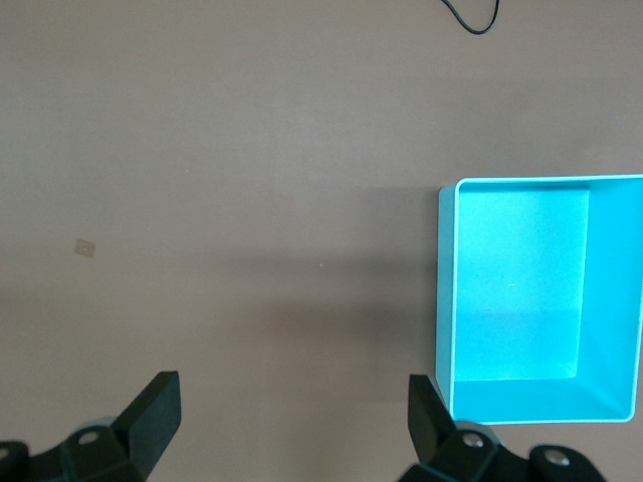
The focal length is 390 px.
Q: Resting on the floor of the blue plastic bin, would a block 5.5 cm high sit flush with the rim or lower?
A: yes
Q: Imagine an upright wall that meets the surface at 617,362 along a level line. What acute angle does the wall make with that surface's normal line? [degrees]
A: 85
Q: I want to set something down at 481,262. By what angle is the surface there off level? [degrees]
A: 0
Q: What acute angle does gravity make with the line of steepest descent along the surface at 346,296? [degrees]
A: 90
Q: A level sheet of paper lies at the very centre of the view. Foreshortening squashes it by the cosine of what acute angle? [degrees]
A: 7
